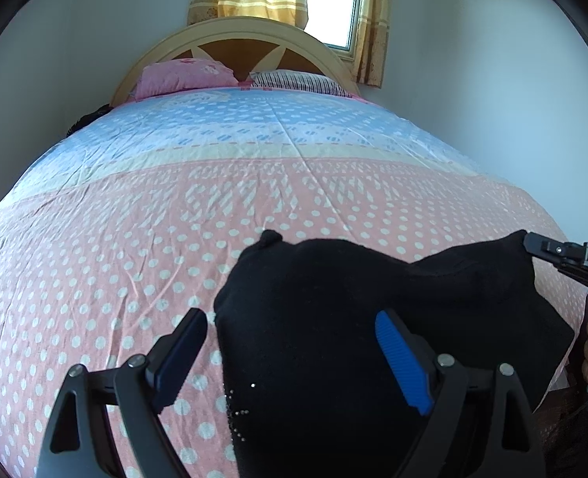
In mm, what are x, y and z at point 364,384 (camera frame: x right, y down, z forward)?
(31, 63, 88)

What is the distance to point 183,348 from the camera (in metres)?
0.08

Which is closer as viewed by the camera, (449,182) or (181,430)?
(181,430)

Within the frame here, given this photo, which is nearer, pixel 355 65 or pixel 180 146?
pixel 180 146

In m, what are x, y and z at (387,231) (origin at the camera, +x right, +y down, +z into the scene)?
(0.098, -0.008, 0.238)

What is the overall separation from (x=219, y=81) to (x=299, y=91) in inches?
17.87

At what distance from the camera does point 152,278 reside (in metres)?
0.17

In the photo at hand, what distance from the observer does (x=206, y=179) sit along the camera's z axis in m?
0.29

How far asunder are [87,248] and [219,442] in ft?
0.71

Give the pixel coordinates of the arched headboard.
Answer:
(238, 42)

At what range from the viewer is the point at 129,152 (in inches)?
13.99

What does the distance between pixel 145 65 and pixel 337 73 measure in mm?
1401

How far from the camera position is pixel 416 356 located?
0.226ft

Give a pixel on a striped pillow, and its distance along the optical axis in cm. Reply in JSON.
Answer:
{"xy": [296, 81], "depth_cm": 124.5}

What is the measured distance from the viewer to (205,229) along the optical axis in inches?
8.56

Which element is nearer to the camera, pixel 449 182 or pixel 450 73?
pixel 449 182

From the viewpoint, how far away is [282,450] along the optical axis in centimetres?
6.7

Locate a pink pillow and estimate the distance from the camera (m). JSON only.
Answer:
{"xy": [183, 77], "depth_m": 0.965}

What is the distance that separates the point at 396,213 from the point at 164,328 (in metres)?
0.26

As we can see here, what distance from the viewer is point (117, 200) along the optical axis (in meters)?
0.24
